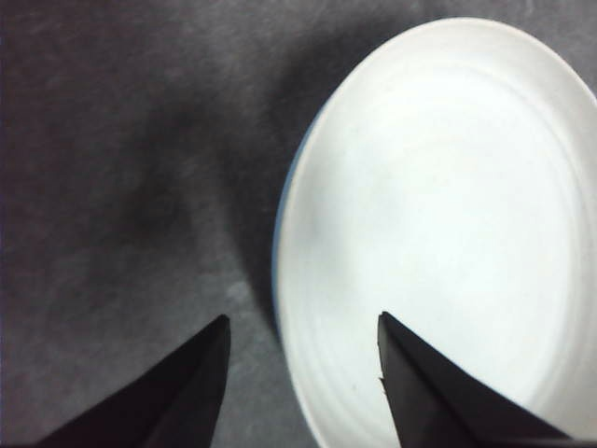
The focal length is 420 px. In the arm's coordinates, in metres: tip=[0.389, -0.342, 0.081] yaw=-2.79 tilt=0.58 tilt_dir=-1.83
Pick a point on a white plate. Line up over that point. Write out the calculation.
White plate: pixel (438, 234)
Where the gripper would land: (264, 310)
Offset right in the picture ≈ 0.081 m
Offset up in the picture ≈ 0.032 m
Picture right, in the arm's axes = (cos(yaw), sin(yaw)) = (cos(-2.79), sin(-2.79)) = (-0.939, -0.344)
Picture up, in the arm's axes = (-sin(yaw), cos(yaw)) = (0.344, -0.939)
Move = offset right * picture right + offset up * picture up = 0.081 * (-0.939, -0.344) + 0.032 * (0.344, -0.939) = (-0.065, -0.058) m
Goal = tip + move = (0.389, -0.342) + (-0.065, -0.058) = (0.324, -0.400) m
Length of the move = sqrt((-0.065)^2 + (-0.058)^2) = 0.087 m
Lined up before moving (within 0.02 m)? 0.087 >= 0.02, so no
